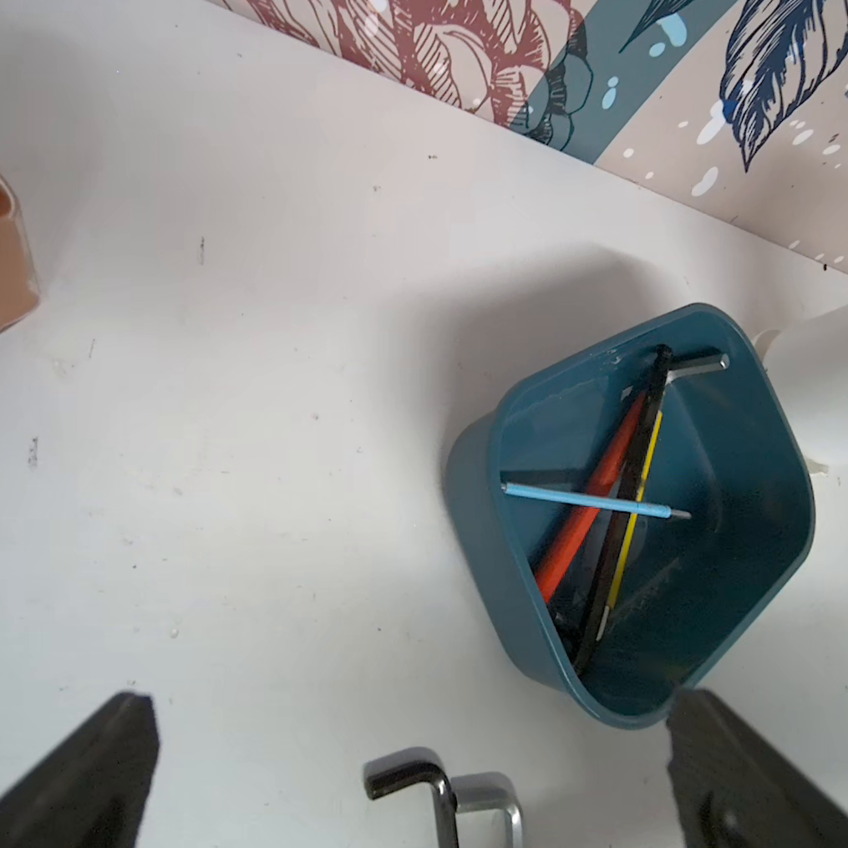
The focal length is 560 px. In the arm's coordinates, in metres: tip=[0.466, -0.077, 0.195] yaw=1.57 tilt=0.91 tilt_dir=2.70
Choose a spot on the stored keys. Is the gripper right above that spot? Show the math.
Stored keys: at (585, 502)
Spot straight below the gripper: (217, 644)
Gap right in the picture ≈ 0.201 m
Gap up in the picture ≈ 0.067 m
Picture right, in the arm's axes = (cos(yaw), sin(yaw)) = (cos(1.57), sin(1.57)) = (0.001, 1.000)
Picture up, in the arm's axes = (-sin(yaw), cos(yaw)) = (-1.000, 0.001)
Move = gap right × picture right + gap up × picture up = 0.201 × (0.001, 1.000) + 0.067 × (-1.000, 0.001) = (-0.067, 0.201) m
Target = tip + move = (0.466, -0.077) + (-0.067, 0.201) = (0.399, 0.124) m
Length of the move = √((-0.067)² + 0.201²) = 0.212 m
Lined up (within 0.02 m)? 0.212 ≥ 0.02, so no
